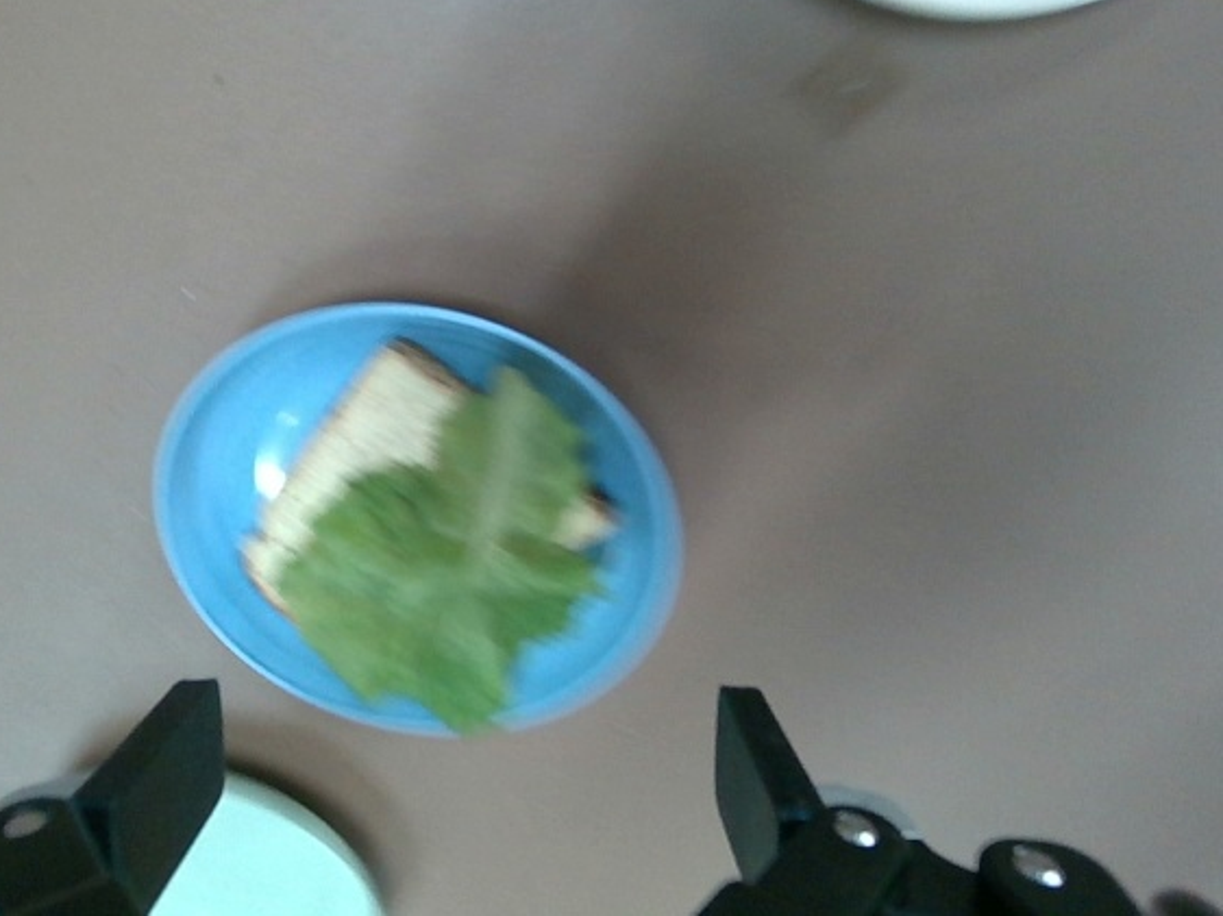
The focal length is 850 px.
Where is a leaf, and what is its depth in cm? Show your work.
Location: (431, 573)
Edges: (375, 473), (548, 636)
Apparent span = √((548 − 375)² + (636 − 473)²) = 238 px
Physical span ≈ 9.7 cm
Distance from the camera = focal length × physical span / apparent span = 850 × 9.7 / 238 = 34.6 cm
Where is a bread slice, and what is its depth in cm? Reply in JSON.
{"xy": [384, 425], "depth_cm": 31.0}
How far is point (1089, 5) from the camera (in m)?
0.244
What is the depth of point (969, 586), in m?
0.342
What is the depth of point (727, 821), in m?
0.137
